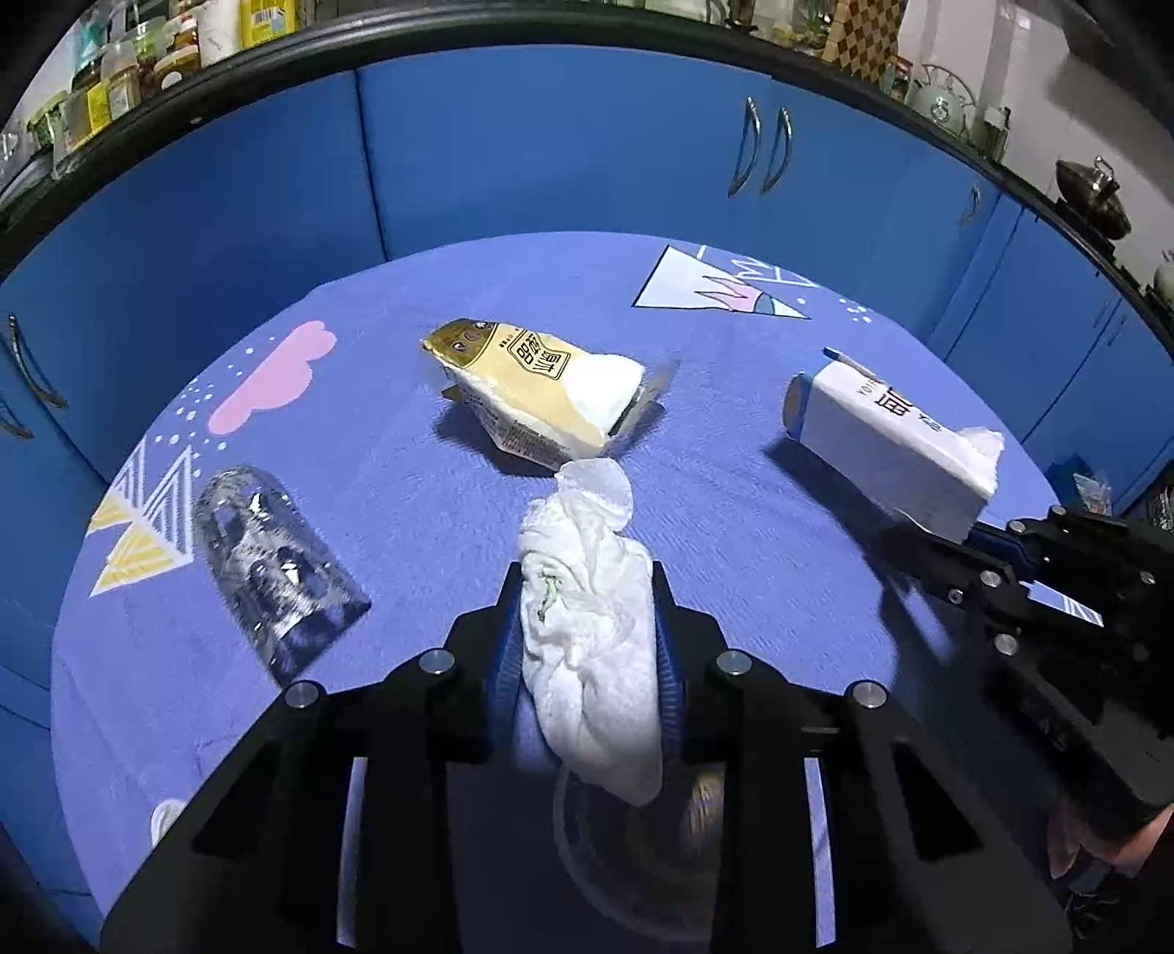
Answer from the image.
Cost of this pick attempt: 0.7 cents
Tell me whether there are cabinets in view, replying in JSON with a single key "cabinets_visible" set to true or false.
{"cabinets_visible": true}

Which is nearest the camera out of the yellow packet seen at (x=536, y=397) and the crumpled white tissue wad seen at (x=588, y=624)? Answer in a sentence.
The crumpled white tissue wad is nearer the lens.

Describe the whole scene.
A black gripper holds a crumpled white wad over a round table with a blue-purple patterned cover, while a second black gripper is at the right near a white carton. A yellow and white package and a clear, shiny plastic item also lie on the table. Blue kitchen cabinets with a dark, cluttered countertop curve around behind it.

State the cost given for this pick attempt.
The pick attempt cost 0.7 cents.

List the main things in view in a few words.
White wad, yellow package, white carton, clear plastic, grippers, table, cabinets

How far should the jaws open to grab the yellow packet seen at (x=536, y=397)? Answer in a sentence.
I'd put it at 0.069 m.

